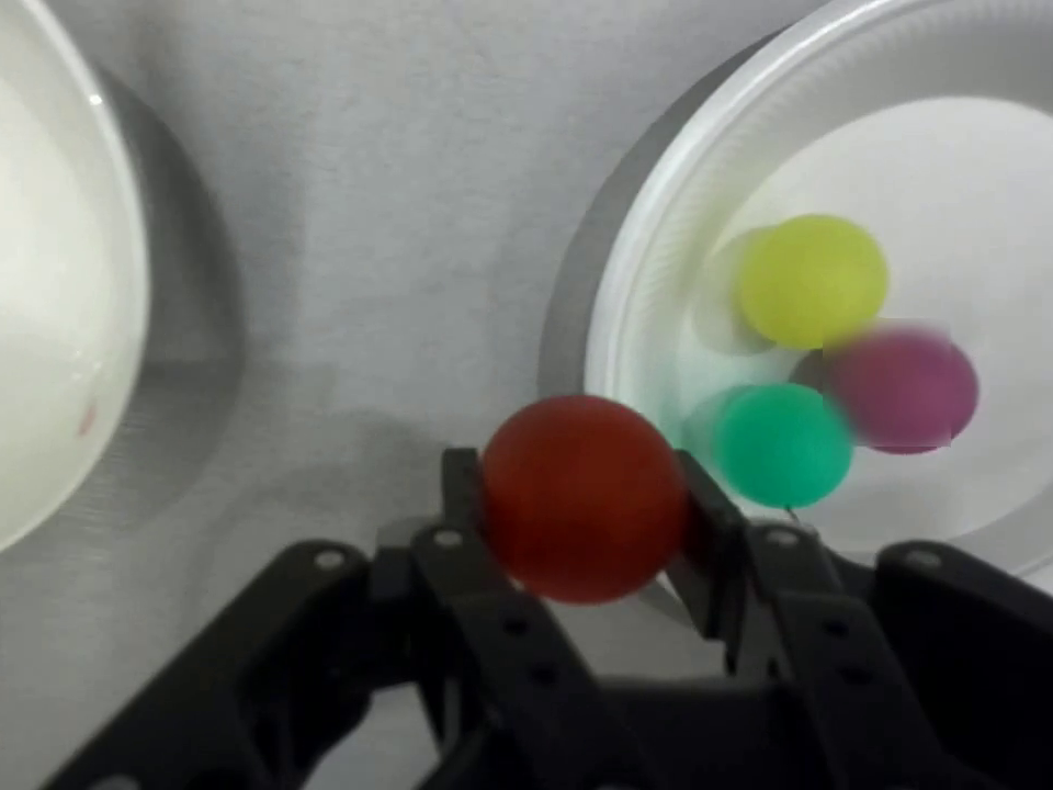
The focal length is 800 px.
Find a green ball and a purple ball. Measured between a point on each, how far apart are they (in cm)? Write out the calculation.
Green ball: pixel (784, 447), depth ≈ 24.4 cm
Purple ball: pixel (906, 390), depth ≈ 24.0 cm
Gap in the image plane ≈ 3.8 cm
Depth gap = 24.4 − 24.0 = 0.4 cm
Distance = √(gap in the image plane² + depth gap²) = √(3.8² + 0.4²) = 3.8 cm
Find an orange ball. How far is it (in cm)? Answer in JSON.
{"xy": [584, 516], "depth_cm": 14.2}
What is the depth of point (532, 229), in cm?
25.9
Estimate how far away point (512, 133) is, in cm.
24.9
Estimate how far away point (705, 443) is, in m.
0.274
